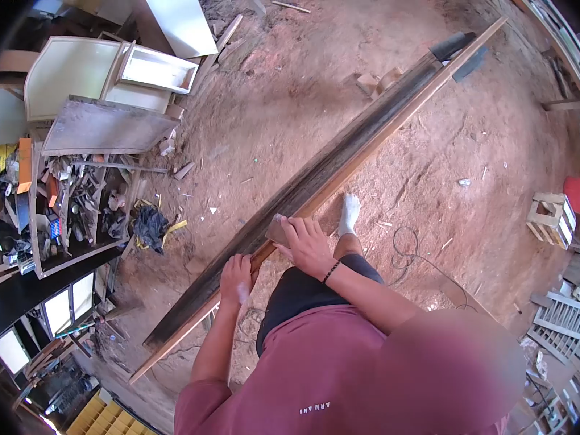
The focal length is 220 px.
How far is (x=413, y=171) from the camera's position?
1.251m

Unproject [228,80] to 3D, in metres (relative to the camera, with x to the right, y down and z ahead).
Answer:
(-0.415, -0.913, 1.248)

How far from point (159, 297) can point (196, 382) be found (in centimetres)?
163.6

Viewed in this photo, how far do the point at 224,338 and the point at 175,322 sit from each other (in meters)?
0.403

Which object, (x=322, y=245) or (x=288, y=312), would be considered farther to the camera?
(x=288, y=312)

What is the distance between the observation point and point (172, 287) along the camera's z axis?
1.553 m

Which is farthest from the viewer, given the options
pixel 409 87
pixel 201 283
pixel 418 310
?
pixel 201 283

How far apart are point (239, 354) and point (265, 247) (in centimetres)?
148.1

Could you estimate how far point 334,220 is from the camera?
4.335ft

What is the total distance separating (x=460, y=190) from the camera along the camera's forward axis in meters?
1.181

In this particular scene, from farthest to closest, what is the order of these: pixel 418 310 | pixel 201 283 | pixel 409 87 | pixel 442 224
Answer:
pixel 442 224 → pixel 201 283 → pixel 409 87 → pixel 418 310

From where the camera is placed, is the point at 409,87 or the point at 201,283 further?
the point at 201,283

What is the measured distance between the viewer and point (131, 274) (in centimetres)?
162.4

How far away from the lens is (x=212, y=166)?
1.353 m

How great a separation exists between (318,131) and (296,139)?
0.480 feet

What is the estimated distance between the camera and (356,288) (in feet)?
1.467

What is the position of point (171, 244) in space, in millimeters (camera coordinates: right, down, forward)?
(-881, 193, 1486)

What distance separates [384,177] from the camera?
4.198 ft

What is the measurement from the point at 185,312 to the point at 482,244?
6.287 ft

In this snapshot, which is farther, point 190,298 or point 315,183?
point 190,298

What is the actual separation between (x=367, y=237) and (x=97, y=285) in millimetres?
2269

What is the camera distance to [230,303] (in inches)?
20.97

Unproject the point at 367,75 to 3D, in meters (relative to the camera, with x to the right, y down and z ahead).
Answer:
(0.481, -0.903, 1.137)
